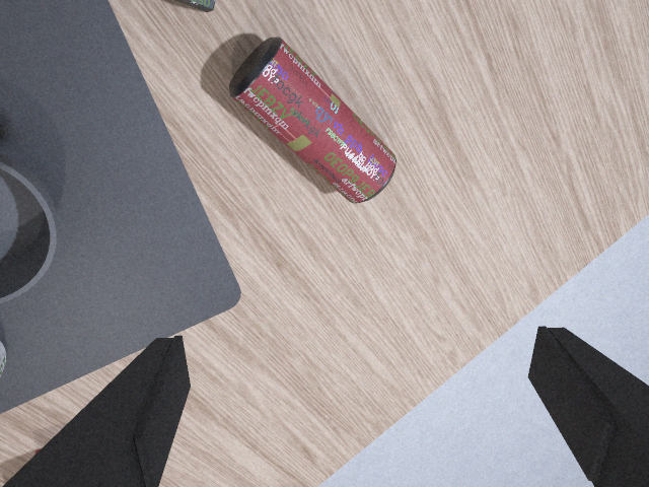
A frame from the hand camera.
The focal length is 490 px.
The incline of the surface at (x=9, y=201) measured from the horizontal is 0°.
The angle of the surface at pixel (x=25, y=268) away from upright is 14°.
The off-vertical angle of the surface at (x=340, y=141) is 88°.
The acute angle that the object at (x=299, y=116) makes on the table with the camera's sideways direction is 44°.
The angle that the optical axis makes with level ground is 60°.
